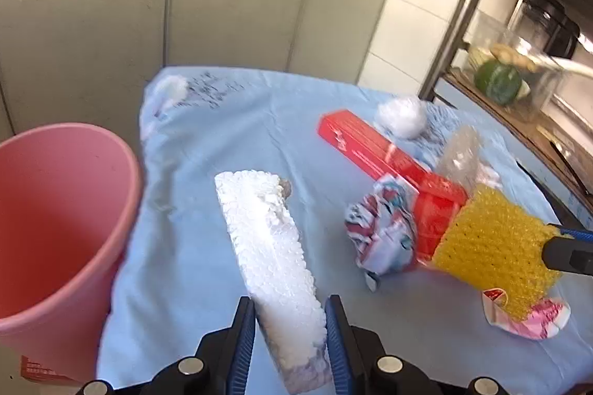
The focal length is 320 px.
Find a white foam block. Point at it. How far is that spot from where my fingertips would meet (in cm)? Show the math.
Where the fingertips would meet: pixel (290, 309), depth ~ 13.1 cm
White foam block: pixel (273, 268), depth ~ 12.7 cm
Ahead = object depth - fingertip depth = 12.7 - 13.1 = -0.4 cm
Right of the fingertips ~ -0.7 cm
Down from the fingertips ~ -1.8 cm
Total distance = sqrt(ahead**2 + right**2 + down**2) = sqrt((-0.4)**2 + (-0.7)**2 + (-1.8)**2) = 2.0 cm
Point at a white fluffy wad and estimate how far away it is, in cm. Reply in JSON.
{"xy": [401, 117], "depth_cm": 35.3}
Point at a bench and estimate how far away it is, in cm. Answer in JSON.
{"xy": [190, 237], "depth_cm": 22.2}
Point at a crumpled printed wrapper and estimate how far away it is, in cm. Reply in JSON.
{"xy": [380, 227], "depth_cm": 21.4}
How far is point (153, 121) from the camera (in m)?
0.330
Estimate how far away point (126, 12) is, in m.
0.502
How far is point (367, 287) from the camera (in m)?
0.229
